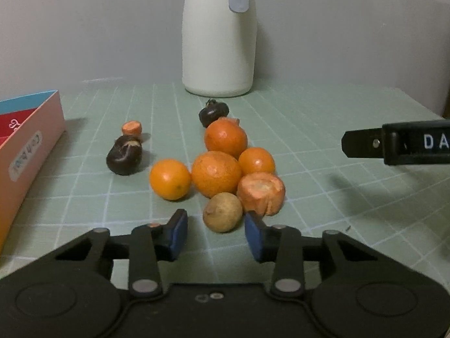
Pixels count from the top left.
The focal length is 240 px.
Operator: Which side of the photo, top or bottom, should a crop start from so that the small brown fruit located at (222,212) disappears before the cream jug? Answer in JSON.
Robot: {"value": "bottom"}
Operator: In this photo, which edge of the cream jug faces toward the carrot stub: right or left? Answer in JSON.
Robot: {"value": "left"}
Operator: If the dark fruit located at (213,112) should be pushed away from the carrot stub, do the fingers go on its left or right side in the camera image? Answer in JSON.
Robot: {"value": "left"}
